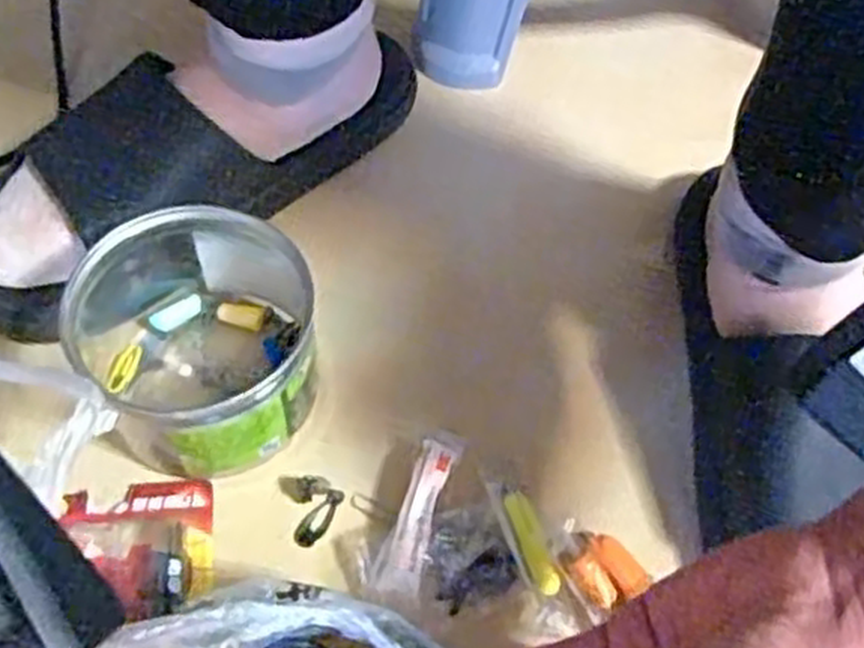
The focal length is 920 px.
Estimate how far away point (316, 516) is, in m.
0.412
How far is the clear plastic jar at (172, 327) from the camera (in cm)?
41.8
